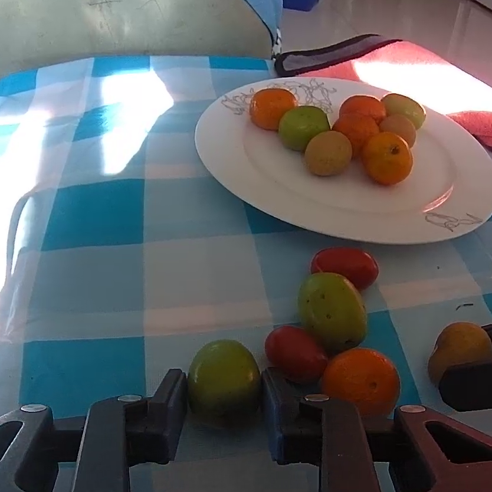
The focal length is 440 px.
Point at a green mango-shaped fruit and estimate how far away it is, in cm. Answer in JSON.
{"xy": [331, 311], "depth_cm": 17.4}
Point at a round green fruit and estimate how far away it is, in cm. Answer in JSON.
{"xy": [225, 381], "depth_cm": 14.2}
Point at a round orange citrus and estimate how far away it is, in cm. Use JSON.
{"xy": [360, 381], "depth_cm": 15.1}
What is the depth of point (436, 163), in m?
0.274
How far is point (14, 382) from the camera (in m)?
0.171
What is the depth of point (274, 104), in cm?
27.9
